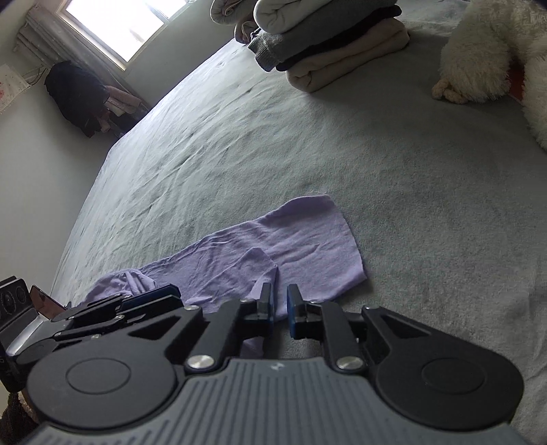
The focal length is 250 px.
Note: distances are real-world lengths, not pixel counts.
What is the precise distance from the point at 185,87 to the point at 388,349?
1309 millimetres

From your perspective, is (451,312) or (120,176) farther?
(120,176)

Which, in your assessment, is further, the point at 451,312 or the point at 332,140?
the point at 332,140

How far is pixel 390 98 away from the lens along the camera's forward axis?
22.0cm

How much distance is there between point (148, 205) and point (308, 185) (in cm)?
38.9

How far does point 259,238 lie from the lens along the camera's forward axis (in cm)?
22.7

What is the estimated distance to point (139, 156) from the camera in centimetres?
81.4

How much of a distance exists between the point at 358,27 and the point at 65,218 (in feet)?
8.12

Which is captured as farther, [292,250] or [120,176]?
[120,176]

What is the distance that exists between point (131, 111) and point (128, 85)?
32.8 cm

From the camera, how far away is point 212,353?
0.06 metres

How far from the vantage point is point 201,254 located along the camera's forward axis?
26.4cm

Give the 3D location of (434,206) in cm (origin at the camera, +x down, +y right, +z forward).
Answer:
(-1.4, 10.6, 14.5)

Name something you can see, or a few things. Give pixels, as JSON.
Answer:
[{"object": "bright window", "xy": [116, 24]}]

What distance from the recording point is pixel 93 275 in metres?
0.53

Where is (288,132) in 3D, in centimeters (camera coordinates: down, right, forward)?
(-11.6, 1.6, 29.8)

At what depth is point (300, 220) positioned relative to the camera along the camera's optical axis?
21.0 cm

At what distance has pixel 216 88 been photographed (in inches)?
25.10
